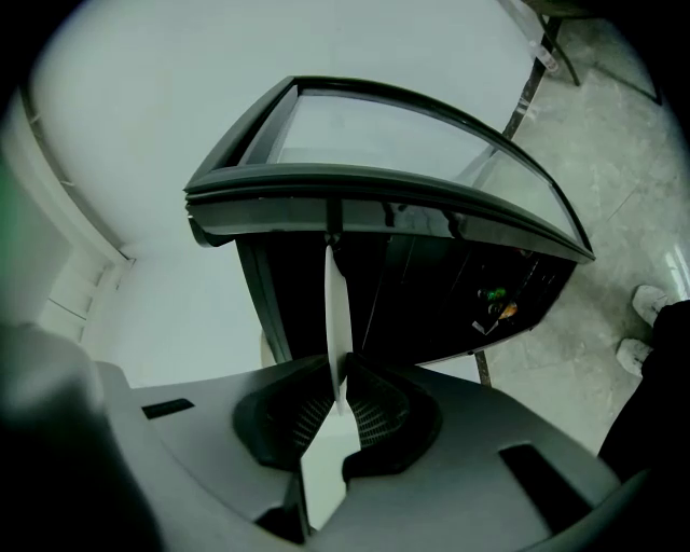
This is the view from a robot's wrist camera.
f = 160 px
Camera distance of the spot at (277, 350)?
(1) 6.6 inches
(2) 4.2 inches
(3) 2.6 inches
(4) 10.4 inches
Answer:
4
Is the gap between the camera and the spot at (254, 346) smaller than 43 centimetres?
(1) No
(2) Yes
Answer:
1
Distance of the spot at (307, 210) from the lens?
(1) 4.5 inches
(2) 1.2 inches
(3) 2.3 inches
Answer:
1
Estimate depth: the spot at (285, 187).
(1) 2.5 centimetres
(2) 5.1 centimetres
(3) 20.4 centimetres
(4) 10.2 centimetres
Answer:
4
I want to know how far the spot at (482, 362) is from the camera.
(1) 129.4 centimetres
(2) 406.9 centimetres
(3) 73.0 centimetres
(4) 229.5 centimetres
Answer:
3
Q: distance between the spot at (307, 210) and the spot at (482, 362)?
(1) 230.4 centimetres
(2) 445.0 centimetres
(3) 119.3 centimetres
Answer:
3
